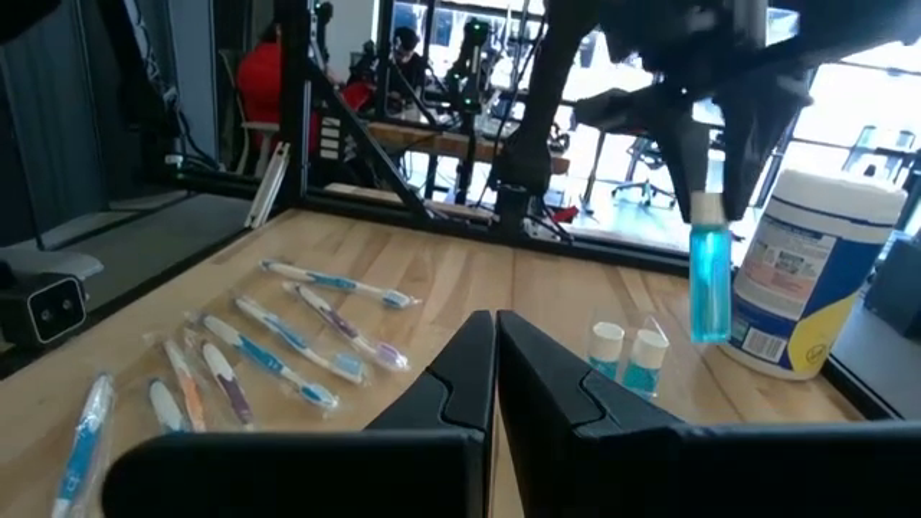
Operator: If you had to point to where the white cap at [651, 344] isn't, would you point left or right of centre?
Robot: left
Operator: Does the left half of the photo contain less or more of the white cap at [651, 344] than the right half?
Robot: less
Operator: Scanning this photo from top to bottom, which do you reach first, the white-capped blue bottle at [711, 238] or the white cap at [651, 344]?
Robot: the white-capped blue bottle
